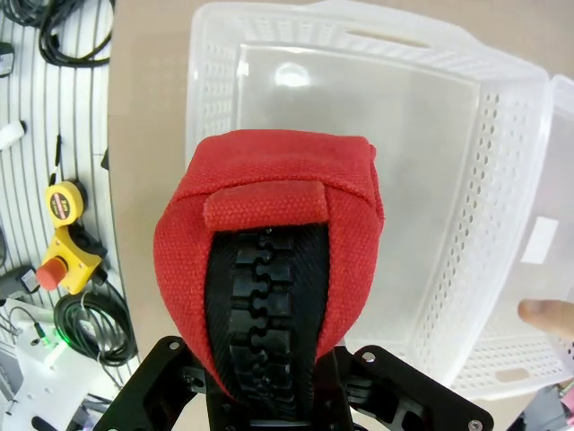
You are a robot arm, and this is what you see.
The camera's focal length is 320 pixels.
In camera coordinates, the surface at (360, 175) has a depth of 8.6 centimetres.
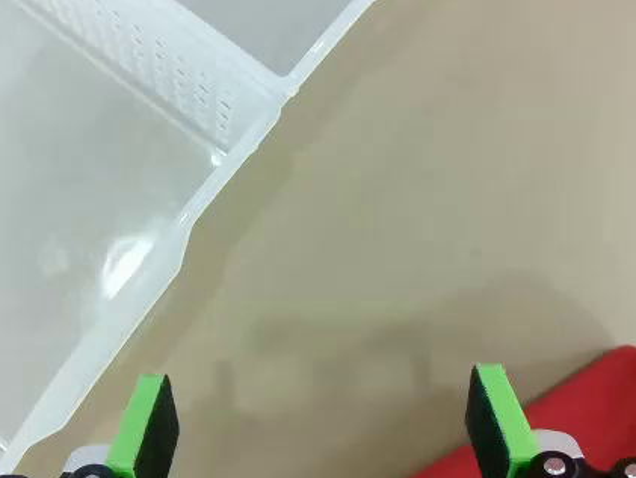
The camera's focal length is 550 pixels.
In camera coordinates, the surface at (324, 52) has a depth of 20.0 centimetres.
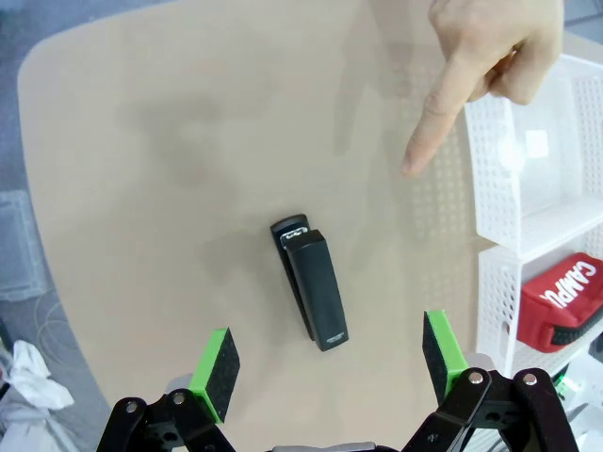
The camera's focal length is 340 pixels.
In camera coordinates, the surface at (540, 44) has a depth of 14.0 centimetres.
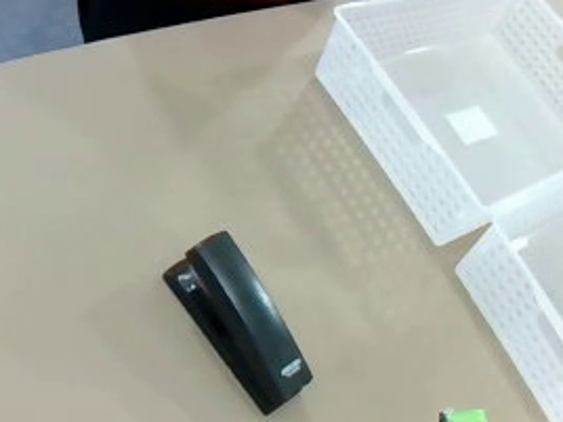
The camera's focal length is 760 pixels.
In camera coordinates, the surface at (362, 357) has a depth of 54.1 centimetres.
